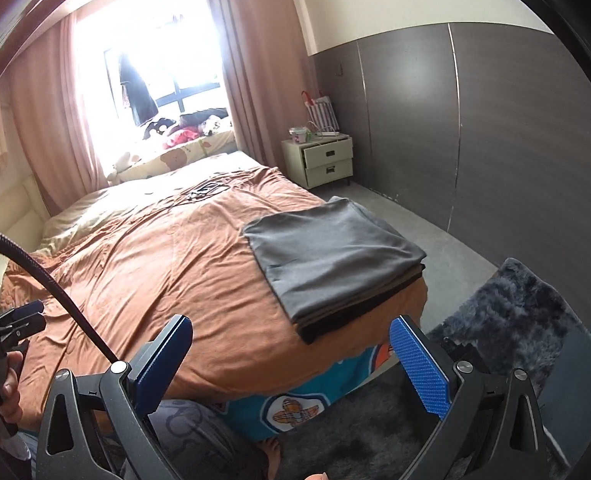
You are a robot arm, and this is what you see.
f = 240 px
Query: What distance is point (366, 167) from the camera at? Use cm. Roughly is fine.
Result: 196 cm
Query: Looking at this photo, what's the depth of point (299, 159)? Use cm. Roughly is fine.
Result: 197 cm
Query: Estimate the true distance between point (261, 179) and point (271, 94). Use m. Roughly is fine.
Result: 1.42 m
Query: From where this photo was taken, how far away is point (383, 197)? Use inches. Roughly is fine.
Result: 75 in
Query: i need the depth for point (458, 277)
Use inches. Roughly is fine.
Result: 41 in
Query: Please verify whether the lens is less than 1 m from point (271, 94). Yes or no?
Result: no
